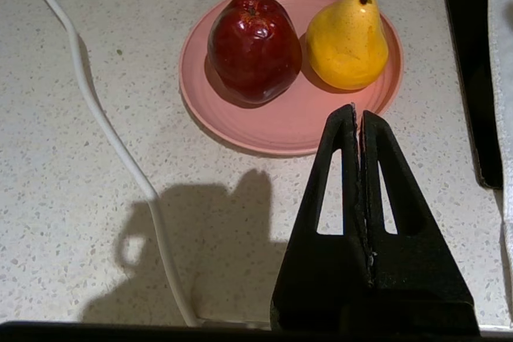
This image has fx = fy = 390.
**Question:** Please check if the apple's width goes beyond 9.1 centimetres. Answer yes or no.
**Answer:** no

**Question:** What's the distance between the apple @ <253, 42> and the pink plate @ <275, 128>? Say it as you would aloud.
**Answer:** eight centimetres

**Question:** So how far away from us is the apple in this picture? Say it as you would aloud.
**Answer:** twenty-seven centimetres

